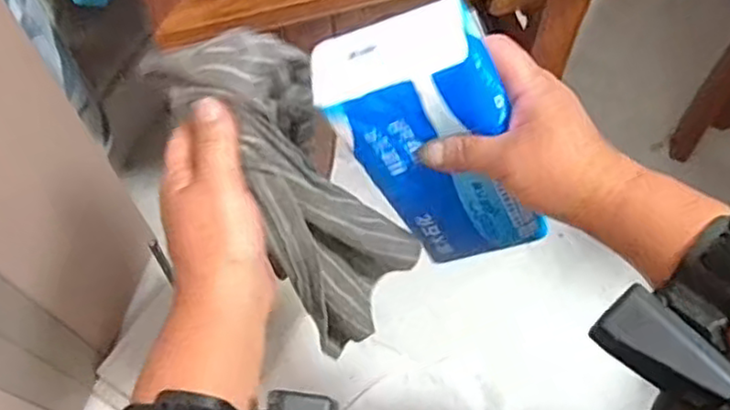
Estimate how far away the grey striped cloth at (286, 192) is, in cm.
42.9
